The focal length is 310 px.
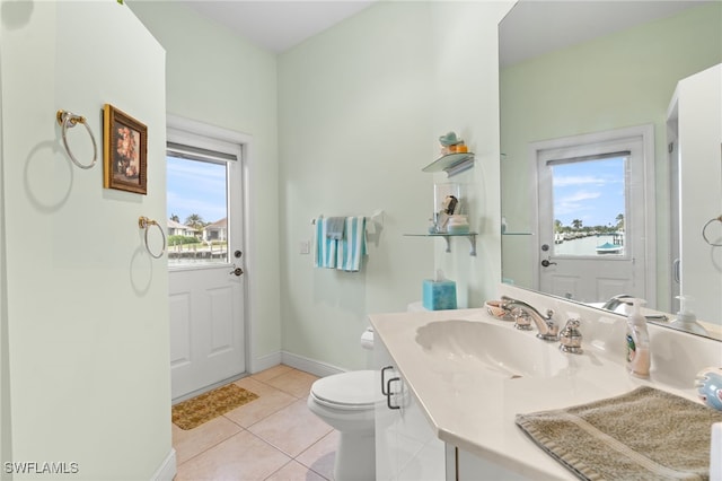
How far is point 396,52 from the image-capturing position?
2.11 meters

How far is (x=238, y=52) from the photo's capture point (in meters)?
2.53

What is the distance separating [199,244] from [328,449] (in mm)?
1709

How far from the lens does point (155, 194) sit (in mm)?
1398

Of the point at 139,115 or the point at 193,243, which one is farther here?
the point at 193,243

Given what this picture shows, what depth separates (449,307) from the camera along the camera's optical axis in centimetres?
158

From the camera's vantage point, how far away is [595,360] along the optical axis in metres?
0.81

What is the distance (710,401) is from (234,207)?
273cm

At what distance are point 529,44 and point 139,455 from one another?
2.21 metres

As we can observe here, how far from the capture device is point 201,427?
76.2 inches

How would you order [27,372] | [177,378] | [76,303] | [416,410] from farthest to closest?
1. [177,378]
2. [76,303]
3. [27,372]
4. [416,410]

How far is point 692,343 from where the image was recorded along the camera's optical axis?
26.7 inches

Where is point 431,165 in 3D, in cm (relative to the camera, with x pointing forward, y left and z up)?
(172, -38, 41)

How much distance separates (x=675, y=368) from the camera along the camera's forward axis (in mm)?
695

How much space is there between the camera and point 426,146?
199 centimetres

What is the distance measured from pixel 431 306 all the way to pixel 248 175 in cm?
188

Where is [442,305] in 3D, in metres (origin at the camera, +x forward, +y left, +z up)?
(1.58, -0.41, -0.33)

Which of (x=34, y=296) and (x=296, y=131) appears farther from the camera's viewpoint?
(x=296, y=131)

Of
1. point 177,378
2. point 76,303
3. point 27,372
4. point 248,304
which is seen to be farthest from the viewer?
point 248,304

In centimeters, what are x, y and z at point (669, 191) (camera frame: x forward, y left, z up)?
(74, -72, 11)

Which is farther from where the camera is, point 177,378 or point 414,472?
point 177,378

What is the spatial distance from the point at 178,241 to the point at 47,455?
1624 mm

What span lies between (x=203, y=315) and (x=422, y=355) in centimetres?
210
